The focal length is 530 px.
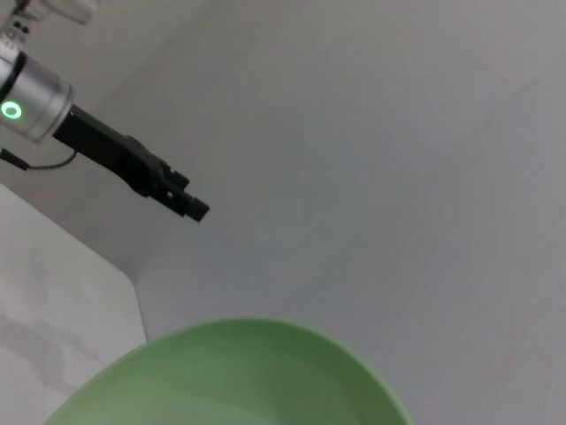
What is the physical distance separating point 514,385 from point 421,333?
4.10 inches

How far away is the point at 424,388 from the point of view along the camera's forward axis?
1.744 ft

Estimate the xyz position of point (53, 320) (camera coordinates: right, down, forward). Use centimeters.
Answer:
(-28.3, 12.8, 64.9)

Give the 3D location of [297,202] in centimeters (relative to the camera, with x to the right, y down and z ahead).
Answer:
(1.3, -1.7, 79.2)

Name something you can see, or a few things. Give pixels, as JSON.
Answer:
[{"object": "green ring light", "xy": [11, 110]}]

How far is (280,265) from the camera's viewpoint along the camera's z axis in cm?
73.8

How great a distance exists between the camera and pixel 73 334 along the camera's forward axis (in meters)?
0.66

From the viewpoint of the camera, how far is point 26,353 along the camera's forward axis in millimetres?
563

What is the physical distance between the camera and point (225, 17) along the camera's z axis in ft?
3.73

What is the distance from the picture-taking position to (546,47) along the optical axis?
0.70m

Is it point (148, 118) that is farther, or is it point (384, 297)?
point (148, 118)

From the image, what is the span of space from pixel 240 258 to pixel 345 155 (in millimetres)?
217

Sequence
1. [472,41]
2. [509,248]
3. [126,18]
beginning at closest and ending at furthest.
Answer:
[509,248], [472,41], [126,18]

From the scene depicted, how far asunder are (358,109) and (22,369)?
566mm

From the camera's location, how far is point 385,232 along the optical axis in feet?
2.21

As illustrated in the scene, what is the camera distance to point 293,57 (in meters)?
0.97

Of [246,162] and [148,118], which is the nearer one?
[246,162]

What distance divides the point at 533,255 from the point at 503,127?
18.6 cm
